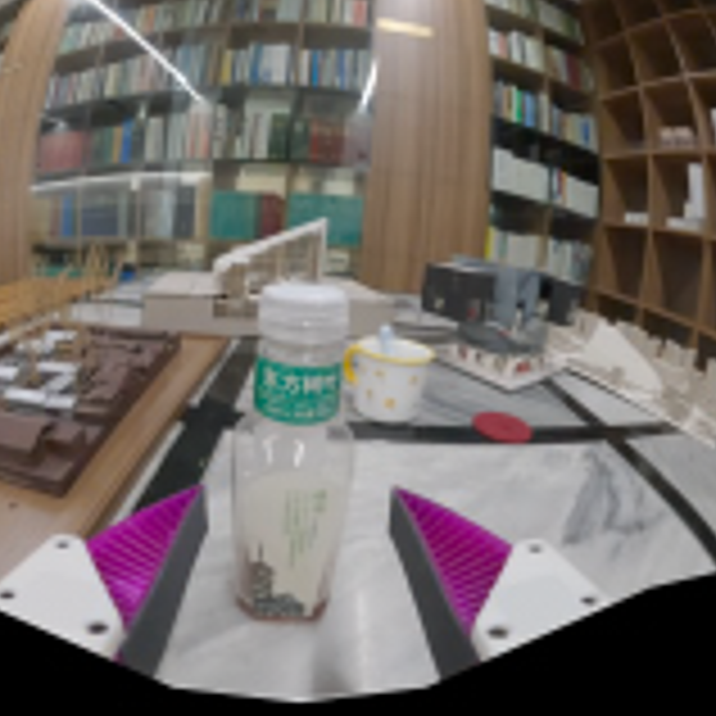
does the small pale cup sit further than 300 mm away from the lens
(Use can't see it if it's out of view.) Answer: yes
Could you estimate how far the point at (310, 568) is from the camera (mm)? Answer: 193 mm
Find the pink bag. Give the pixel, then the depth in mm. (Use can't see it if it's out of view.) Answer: can't see it
